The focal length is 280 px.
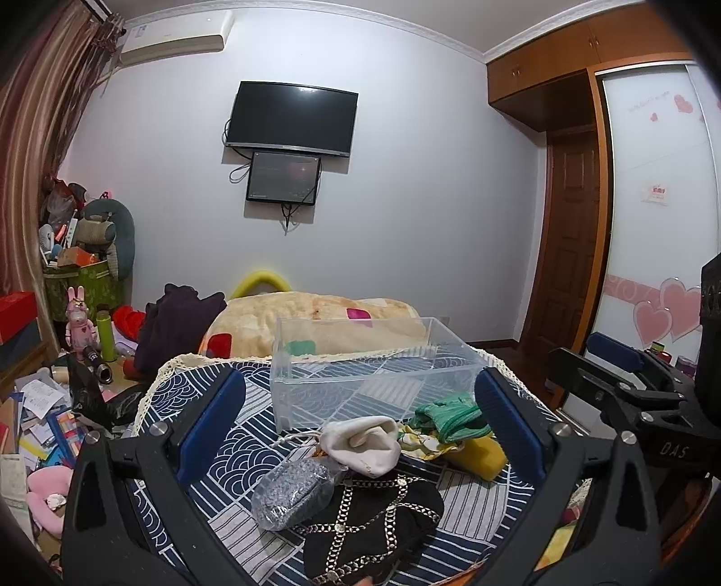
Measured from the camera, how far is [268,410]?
30.5 cm

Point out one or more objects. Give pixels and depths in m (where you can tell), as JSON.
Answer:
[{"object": "beige blanket", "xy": [285, 308], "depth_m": 0.843}, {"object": "white cloth", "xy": [365, 443], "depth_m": 0.207}, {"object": "blue-and-white patterned cloth", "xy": [235, 455], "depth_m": 0.228}, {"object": "wooden door", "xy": [572, 235], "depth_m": 1.666}, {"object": "grey knit pouch", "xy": [288, 493], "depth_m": 0.162}, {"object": "empty clear plastic box", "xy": [373, 360]}]

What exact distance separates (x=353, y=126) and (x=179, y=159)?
3.489 ft

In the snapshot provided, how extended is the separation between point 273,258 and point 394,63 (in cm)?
155.7

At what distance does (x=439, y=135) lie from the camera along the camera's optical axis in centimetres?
163.2

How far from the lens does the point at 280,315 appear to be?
0.807 meters

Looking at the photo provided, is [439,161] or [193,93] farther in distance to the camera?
[439,161]

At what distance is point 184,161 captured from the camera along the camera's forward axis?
125.2 cm

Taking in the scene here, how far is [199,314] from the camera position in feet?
2.405

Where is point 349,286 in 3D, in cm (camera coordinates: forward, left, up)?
(173.6, 7.7, 3.5)

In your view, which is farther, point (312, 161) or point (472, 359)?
point (312, 161)

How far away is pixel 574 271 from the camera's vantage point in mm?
1659

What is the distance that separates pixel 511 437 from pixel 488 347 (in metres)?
2.420

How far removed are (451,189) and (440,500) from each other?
1.897m

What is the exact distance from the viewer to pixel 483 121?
1.690 metres

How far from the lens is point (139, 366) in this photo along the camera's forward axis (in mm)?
555

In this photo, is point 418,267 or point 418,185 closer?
point 418,185

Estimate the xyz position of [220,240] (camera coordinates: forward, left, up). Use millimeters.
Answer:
(1448, 818, 294)
